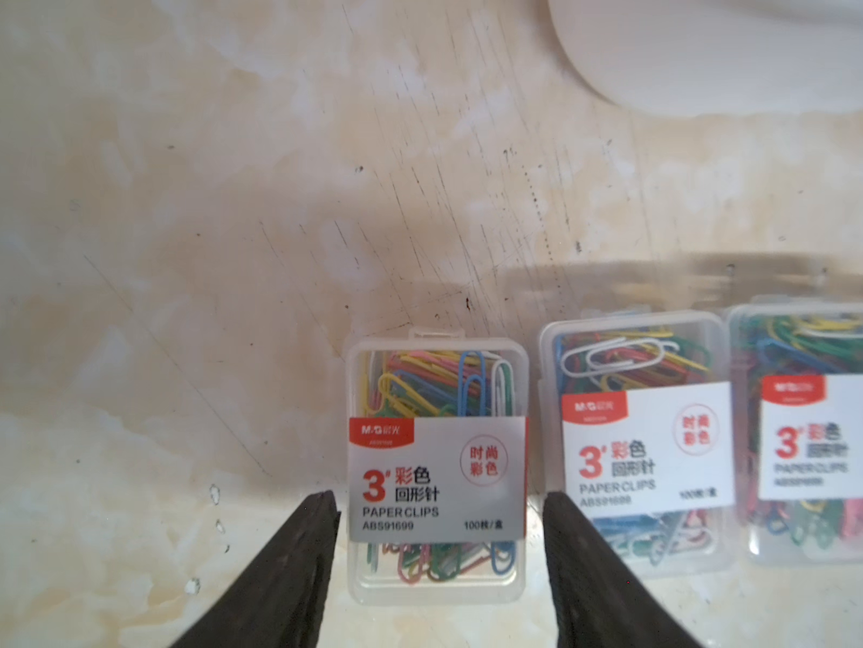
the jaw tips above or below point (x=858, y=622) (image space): above
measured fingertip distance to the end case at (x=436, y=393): 0.03 metres
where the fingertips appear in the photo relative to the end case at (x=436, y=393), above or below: below
